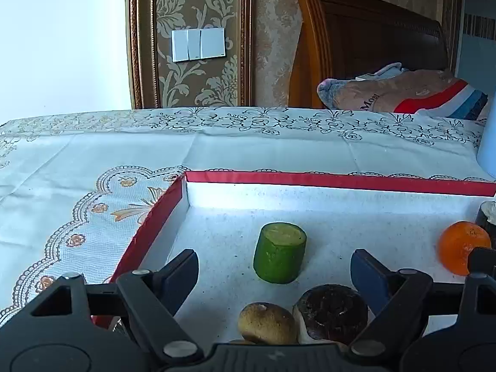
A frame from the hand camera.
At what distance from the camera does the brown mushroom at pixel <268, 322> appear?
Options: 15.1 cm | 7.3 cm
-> 15.1 cm
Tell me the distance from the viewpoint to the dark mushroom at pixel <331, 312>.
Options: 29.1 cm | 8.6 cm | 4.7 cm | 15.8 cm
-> 15.8 cm
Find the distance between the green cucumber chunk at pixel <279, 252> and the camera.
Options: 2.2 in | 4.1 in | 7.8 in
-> 7.8 in
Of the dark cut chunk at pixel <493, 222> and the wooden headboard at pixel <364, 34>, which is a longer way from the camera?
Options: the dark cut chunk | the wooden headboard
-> the wooden headboard
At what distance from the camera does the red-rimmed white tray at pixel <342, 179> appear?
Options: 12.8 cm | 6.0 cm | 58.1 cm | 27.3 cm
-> 27.3 cm
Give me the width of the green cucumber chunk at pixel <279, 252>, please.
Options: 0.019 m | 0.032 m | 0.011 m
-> 0.032 m
